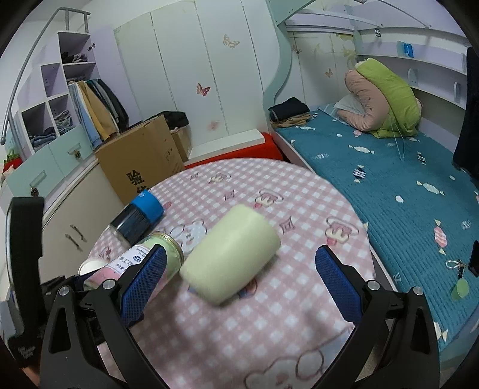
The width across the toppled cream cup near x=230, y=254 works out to 0.07 m.
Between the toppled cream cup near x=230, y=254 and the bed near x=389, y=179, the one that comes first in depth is the toppled cream cup.
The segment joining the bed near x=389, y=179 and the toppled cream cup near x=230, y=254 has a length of 0.85 m.
